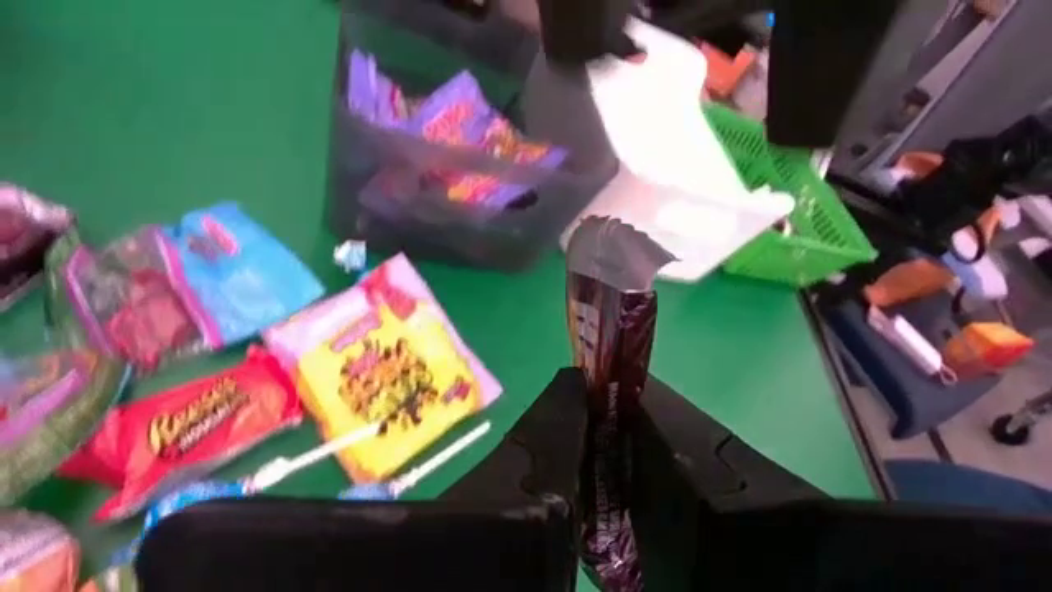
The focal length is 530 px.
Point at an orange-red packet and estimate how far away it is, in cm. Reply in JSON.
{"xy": [186, 431], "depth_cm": 17.7}
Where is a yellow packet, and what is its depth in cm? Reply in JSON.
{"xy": [382, 354], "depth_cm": 22.7}
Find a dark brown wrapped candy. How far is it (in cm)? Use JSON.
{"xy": [605, 354], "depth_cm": 8.7}
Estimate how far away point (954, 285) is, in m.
1.063
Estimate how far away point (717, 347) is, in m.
0.347
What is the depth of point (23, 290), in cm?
19.7
